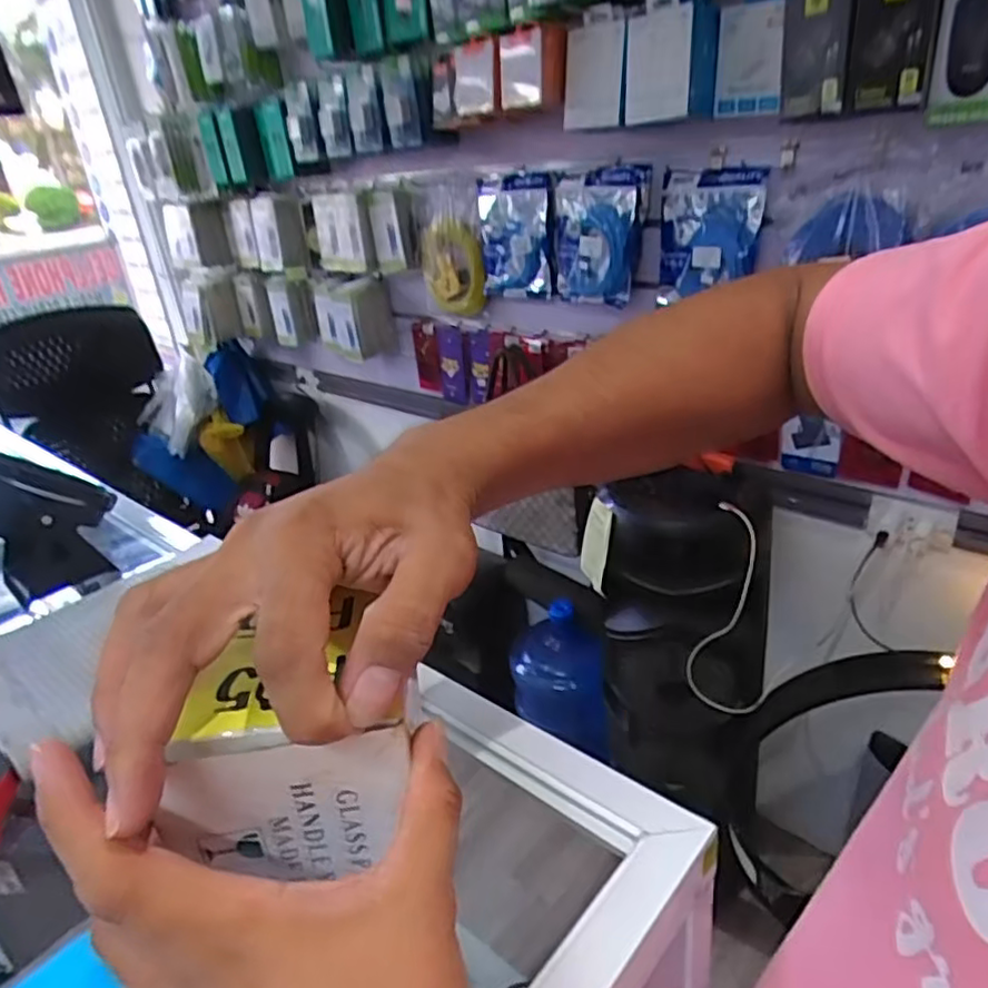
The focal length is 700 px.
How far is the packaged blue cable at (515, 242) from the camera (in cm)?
131.6
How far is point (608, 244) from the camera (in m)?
1.195
